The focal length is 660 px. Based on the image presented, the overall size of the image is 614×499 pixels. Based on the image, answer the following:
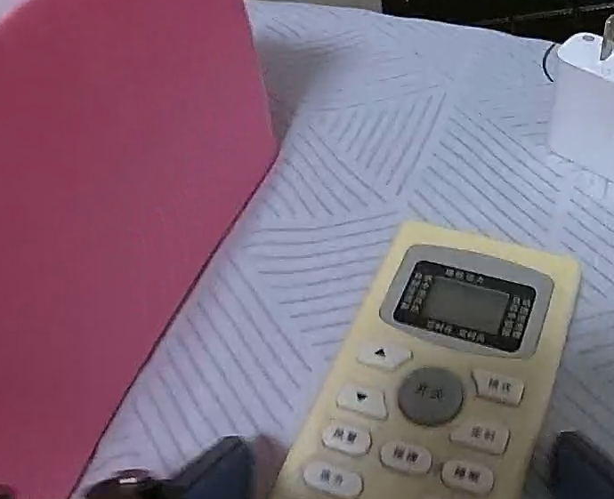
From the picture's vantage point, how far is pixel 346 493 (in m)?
0.157

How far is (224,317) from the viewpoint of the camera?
198mm

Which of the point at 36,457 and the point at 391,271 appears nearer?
the point at 36,457

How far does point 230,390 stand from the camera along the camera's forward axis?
0.597 ft

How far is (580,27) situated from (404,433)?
589 mm

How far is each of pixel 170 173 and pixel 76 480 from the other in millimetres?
89

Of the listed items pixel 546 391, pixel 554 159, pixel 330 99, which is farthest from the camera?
pixel 330 99

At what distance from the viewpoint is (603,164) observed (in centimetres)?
20.7

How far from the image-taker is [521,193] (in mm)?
212

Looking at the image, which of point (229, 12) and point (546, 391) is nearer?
point (546, 391)

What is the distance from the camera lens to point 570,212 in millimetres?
204

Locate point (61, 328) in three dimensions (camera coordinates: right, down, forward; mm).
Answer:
(-60, 18, 154)

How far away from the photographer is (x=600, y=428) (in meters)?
0.156

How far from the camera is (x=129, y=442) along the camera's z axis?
176mm

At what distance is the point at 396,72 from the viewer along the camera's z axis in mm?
262

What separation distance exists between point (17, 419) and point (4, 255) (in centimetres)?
4.0

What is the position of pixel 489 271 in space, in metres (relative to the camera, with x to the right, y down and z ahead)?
(0.053, 0.006, 0.190)

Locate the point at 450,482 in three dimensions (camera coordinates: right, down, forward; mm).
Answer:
(34, 57, 153)

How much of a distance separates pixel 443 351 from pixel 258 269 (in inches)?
2.57

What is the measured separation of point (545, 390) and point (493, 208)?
0.227 ft

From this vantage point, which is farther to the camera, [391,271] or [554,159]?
[554,159]

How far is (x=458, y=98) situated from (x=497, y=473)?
0.149 meters

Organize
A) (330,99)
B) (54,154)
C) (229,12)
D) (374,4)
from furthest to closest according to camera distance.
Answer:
(374,4)
(330,99)
(229,12)
(54,154)
